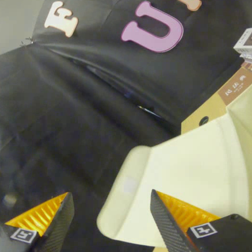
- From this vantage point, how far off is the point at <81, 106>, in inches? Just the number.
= 30.9
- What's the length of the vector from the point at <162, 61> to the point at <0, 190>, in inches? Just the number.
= 42.3
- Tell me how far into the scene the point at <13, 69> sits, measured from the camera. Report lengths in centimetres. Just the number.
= 73.1
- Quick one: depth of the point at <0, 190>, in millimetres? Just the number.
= 407
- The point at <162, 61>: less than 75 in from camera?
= yes
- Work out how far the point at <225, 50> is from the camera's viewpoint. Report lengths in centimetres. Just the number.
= 63.0
